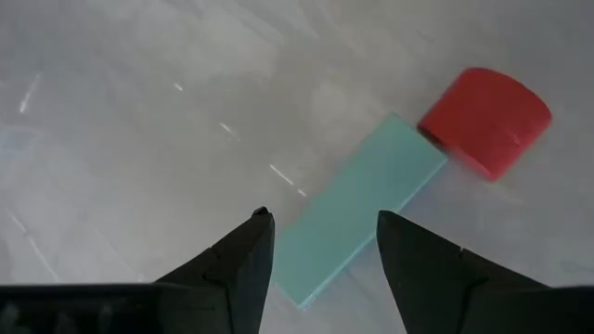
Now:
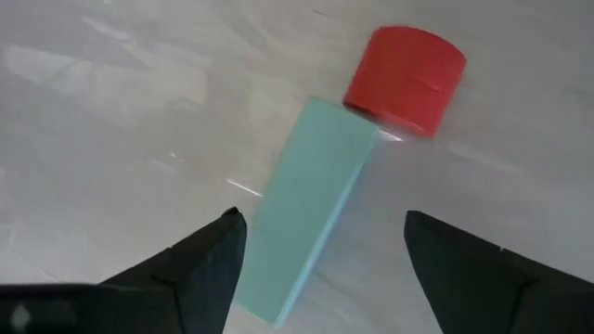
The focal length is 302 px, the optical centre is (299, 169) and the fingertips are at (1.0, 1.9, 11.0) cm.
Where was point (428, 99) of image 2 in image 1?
[502, 147]
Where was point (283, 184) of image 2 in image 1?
[337, 187]
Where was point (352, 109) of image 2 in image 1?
[424, 135]
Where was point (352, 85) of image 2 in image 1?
[430, 112]
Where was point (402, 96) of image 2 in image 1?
[480, 139]
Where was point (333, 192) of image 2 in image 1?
[386, 207]
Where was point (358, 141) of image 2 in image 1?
[422, 167]
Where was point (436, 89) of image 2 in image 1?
[515, 142]
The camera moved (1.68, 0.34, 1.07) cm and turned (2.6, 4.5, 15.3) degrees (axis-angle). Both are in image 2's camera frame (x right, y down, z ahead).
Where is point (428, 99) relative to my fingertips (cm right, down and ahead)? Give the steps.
In image 1: (502, 147)
Lens distortion: small
Without the rotation = (502, 147) rotated by (-2.6, -4.5, -15.3) degrees = (458, 114)
Disparity in x = 458 - 428 = 30 px
Pixels from centre = 458 - 299 = 159 px
Depth = (focal length * move right - pixels from centre * move ahead) / disparity = (302 * 1.68 - 159 * 1.07) / 30 = (507.36 - 170.13) / 30 = 337.23 / 30 = 11.2 cm
Right of the camera = (x - centre x) * depth / focal length = (428 - 299) * 11.2 / 302 = 4.8 cm
Down from the camera = (y - centre y) * depth / focal length = (99 - 169) * 11.2 / 302 = -2.6 cm
From the fingertips = (right, down, depth) - fingertips = (4.8, -2.6, 11.2) - (1.0, 1.9, 11.0) = (3.8, -4.5, 0.2) cm
Between the fingers? no
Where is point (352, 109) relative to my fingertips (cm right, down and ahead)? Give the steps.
In image 1: (424, 135)
Lens distortion: small
Without the rotation = (424, 135) rotated by (-2.6, -4.5, -15.3) degrees = (386, 122)
Disparity in x = 386 - 352 = 34 px
Pixels from centre = 386 - 299 = 87 px
Depth = (focal length * move right - pixels from centre * move ahead) / disparity = (302 * 1.68 - 87 * 1.07) / 34 = (507.36 - 93.09) / 34 = 414.27 / 34 = 12.2 cm
Right of the camera = (x - centre x) * depth / focal length = (352 - 299) * 12.2 / 302 = 2.1 cm
Down from the camera = (y - centre y) * depth / focal length = (109 - 169) * 12.2 / 302 = -2.4 cm
From the fingertips = (right, down, depth) - fingertips = (2.1, -2.4, 12.2) - (1.0, 1.9, 11.0) = (1.1, -4.3, 1.2) cm
Between the fingers? no
